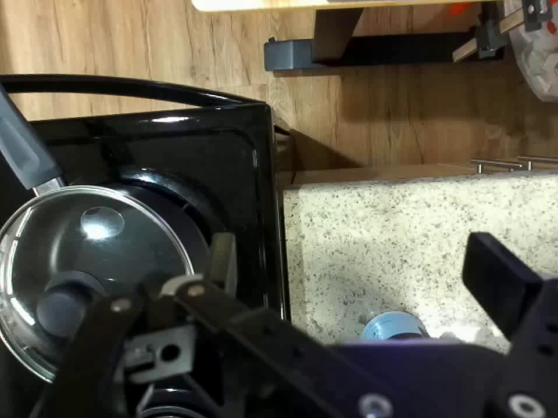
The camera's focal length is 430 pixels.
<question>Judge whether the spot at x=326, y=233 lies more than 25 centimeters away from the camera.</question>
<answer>yes</answer>
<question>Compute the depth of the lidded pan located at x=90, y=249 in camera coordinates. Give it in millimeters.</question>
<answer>442</answer>
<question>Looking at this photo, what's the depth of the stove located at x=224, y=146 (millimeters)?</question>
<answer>454</answer>
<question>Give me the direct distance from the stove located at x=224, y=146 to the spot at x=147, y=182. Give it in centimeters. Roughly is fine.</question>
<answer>9</answer>
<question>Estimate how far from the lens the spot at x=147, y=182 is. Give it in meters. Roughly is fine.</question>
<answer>0.46</answer>
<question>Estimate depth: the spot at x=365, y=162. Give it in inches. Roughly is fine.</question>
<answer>54</answer>
